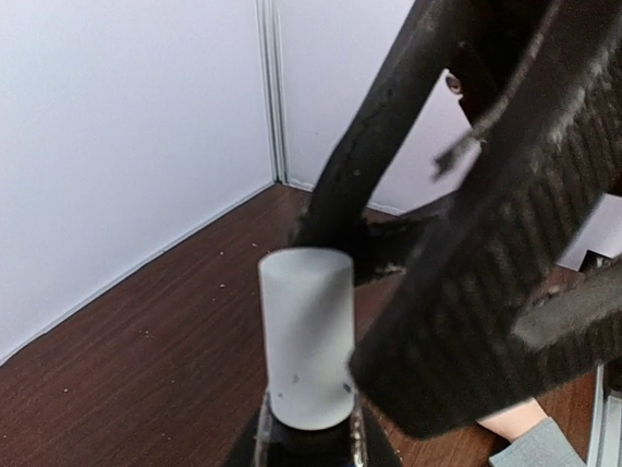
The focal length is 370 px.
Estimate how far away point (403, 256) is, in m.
0.077
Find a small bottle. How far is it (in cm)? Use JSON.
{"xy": [311, 434], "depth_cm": 6.2}
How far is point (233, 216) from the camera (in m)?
0.731
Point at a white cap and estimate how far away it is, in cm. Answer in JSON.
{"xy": [305, 282], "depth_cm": 5.5}
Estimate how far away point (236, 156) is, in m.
0.772
